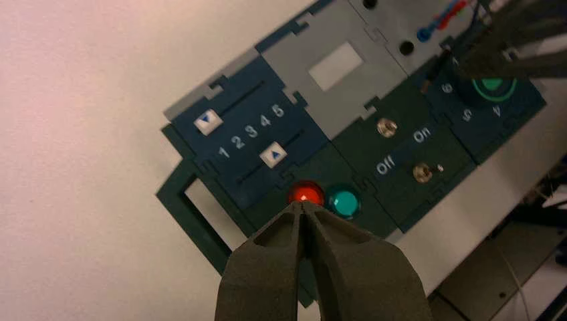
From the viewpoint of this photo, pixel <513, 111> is 27.8 cm away.
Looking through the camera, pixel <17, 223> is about 30.8 cm away.
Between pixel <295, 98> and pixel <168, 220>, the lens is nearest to pixel <295, 98>.
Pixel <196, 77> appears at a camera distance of 33.5 cm.
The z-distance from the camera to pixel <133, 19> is 33.1 cm.
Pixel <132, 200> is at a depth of 32.2 cm.
